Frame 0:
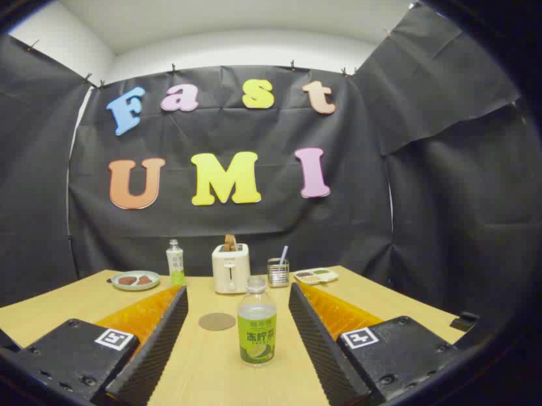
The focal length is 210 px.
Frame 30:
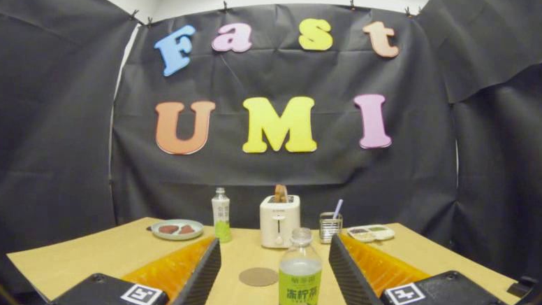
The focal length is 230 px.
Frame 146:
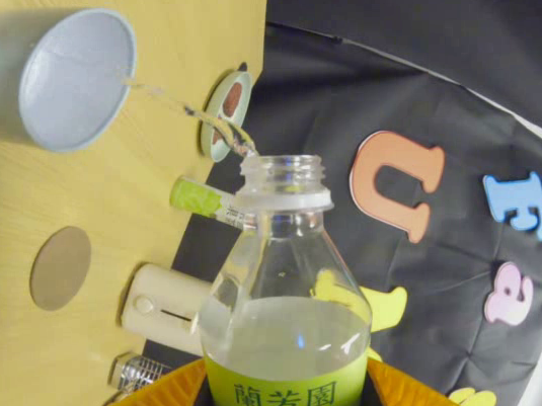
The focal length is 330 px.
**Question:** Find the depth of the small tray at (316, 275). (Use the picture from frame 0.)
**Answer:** 746 millimeters

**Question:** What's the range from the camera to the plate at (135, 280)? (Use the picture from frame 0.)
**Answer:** 608 millimeters

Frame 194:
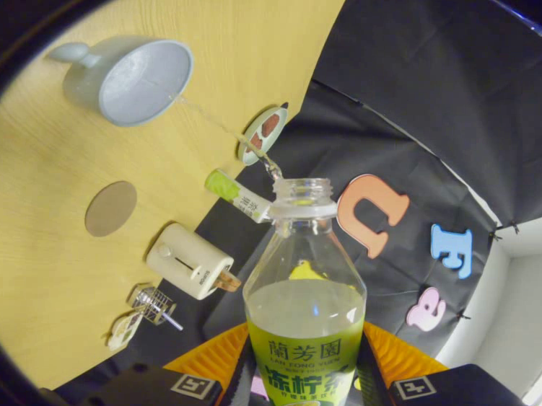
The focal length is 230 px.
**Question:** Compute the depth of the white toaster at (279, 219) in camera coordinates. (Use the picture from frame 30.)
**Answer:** 636 millimeters

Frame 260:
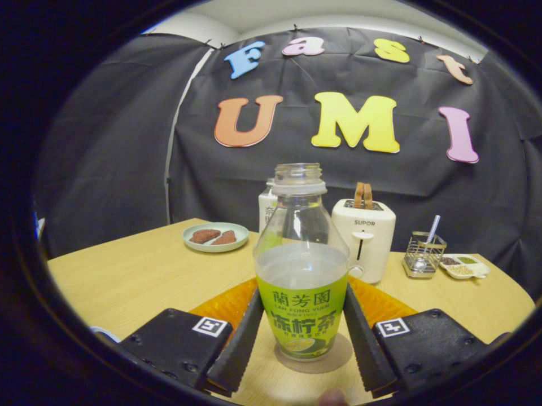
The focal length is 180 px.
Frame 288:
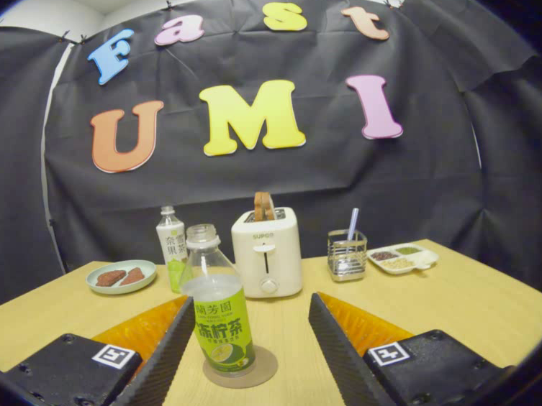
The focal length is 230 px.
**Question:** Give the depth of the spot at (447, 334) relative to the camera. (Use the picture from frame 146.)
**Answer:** 831 millimeters

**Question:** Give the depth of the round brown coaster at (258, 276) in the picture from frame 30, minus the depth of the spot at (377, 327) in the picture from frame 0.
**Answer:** 368 millimeters

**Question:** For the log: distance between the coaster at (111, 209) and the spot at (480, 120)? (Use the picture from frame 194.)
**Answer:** 1196 millimeters

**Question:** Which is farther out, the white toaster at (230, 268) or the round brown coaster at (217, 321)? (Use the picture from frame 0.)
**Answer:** the white toaster

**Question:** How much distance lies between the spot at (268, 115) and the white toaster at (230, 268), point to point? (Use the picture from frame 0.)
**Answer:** 882 millimeters

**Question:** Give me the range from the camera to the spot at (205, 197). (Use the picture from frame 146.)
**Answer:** 583 millimeters

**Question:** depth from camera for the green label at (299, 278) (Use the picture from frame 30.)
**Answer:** 239 millimeters

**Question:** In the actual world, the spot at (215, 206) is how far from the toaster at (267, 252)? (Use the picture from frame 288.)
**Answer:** 358 millimeters

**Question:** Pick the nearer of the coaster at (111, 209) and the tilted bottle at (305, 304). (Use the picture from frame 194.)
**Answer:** the tilted bottle

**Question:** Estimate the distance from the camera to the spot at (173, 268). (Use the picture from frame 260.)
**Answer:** 329 millimeters

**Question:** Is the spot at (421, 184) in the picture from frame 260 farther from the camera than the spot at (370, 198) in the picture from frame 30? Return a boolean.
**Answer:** false

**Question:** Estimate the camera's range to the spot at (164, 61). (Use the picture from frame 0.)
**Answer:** 1084 millimeters

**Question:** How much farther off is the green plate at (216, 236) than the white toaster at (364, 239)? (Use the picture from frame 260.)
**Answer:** 254 millimeters

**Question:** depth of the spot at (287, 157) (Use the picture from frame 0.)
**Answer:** 1035 millimeters

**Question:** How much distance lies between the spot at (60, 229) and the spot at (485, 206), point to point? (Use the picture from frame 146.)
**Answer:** 1127 millimeters

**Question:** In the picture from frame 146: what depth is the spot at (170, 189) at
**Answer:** 587 millimeters

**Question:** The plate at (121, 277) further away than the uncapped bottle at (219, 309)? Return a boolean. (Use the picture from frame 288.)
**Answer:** true

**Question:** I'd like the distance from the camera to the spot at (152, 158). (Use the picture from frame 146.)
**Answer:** 463 millimeters

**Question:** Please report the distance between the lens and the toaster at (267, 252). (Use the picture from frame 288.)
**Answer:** 394 millimeters

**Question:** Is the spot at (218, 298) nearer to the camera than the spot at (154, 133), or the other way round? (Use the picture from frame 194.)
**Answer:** the spot at (154, 133)

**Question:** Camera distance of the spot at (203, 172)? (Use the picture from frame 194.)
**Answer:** 559 millimeters

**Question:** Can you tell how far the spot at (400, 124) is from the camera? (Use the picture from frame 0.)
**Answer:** 881 millimeters

